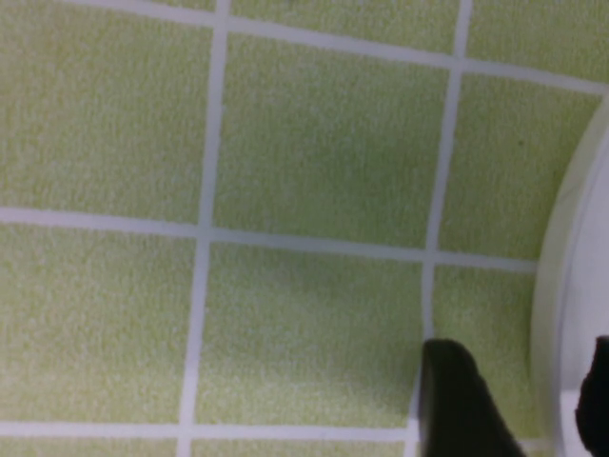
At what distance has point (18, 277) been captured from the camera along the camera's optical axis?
0.351 ft

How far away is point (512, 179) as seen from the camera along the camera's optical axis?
12.3 centimetres

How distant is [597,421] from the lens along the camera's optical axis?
110 millimetres

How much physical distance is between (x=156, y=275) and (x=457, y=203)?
63 millimetres

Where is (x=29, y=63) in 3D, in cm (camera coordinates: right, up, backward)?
(-4.9, 3.1, -10.5)

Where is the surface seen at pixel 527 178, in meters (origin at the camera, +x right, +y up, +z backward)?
(0.048, 0.012, -0.123)

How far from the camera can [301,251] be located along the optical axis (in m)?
0.12

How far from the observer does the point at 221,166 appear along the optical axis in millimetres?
112

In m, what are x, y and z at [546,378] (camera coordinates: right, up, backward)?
(0.052, -0.030, -0.123)

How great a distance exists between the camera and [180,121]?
0.361ft

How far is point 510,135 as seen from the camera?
123 mm

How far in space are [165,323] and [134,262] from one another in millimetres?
13

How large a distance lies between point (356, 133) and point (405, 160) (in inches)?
0.46

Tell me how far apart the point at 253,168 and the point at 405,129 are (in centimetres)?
3.3

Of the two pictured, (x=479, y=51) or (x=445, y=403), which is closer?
(x=445, y=403)

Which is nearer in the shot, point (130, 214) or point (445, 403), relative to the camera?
point (445, 403)

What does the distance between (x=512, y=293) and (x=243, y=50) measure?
0.247 ft

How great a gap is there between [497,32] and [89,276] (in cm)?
9.6

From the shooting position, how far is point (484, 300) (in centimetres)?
12.3

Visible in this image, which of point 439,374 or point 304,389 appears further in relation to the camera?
point 304,389

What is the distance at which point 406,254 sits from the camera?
119 millimetres
